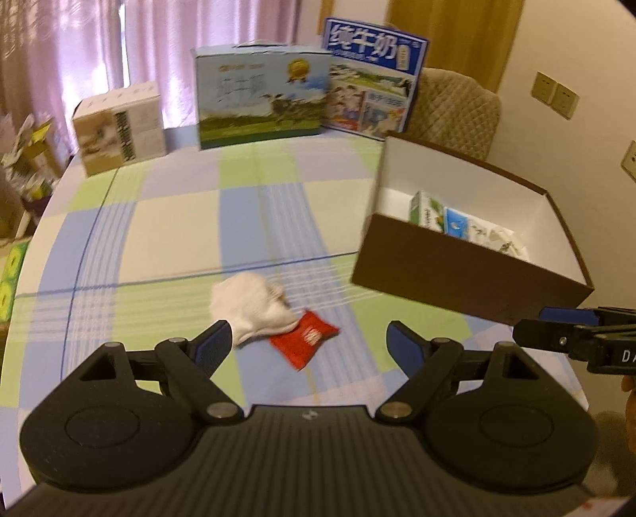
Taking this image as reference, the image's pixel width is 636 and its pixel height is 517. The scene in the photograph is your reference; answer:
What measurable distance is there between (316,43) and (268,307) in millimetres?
1129

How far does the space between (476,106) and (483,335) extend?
2.518 ft

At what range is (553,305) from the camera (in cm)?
30.2

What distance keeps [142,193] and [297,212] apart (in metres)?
0.28

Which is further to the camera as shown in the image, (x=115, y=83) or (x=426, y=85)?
(x=115, y=83)

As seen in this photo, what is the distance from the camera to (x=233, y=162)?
0.54 m

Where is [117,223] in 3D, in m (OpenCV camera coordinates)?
(-0.307, -0.047, 0.398)

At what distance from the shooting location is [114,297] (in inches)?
12.47

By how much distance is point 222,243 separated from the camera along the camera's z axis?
0.40m

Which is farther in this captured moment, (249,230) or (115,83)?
(115,83)

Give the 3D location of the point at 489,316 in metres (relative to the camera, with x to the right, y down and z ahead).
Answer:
(0.249, 0.089, 0.354)

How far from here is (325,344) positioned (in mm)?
320

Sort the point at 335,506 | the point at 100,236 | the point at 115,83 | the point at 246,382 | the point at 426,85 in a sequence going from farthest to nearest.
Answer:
1. the point at 115,83
2. the point at 426,85
3. the point at 100,236
4. the point at 246,382
5. the point at 335,506

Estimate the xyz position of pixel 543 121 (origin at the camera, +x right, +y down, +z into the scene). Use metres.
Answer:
(0.729, -0.414, 0.647)

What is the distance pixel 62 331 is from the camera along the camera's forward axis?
0.873ft

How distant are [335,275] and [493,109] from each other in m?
0.87

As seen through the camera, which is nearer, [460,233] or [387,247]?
[387,247]

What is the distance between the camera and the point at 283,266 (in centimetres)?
38.9

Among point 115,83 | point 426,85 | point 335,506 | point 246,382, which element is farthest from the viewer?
point 115,83

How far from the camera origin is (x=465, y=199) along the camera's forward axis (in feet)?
1.65

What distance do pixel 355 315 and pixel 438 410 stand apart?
297mm

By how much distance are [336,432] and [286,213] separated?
1.376 ft

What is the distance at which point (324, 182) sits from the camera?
52.8 cm
